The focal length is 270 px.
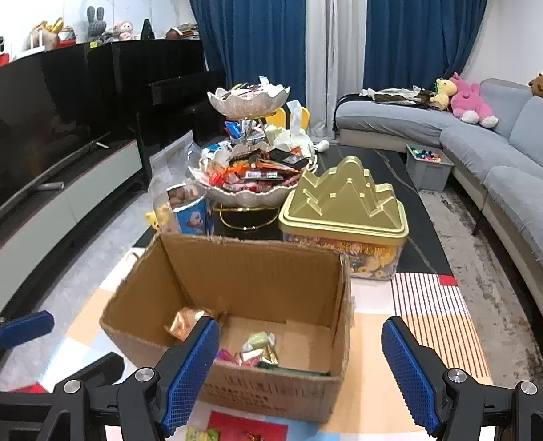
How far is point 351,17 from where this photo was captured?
1.94 m

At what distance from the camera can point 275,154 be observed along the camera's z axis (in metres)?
0.66

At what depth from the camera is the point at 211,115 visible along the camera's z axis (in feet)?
7.38

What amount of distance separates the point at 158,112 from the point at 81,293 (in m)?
1.33

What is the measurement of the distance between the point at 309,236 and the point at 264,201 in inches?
5.10

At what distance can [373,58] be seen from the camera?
6.960 ft

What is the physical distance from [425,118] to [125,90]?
2.08 meters

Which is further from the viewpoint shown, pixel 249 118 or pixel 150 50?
pixel 150 50

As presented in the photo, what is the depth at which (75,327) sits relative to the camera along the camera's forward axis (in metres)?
0.38

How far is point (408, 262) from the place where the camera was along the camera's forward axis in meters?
0.47

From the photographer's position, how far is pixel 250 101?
21.62 inches

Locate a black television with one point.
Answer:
(25, 138)

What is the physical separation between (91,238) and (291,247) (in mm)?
1534

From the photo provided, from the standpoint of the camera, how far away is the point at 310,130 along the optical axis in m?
2.54

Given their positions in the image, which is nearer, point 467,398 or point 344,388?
point 467,398

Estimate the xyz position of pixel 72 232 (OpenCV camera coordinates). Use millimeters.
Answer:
(-1042, 36, 1150)

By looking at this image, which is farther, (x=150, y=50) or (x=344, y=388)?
(x=150, y=50)

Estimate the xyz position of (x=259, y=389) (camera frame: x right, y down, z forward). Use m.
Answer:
(-0.013, 0.140, 0.198)
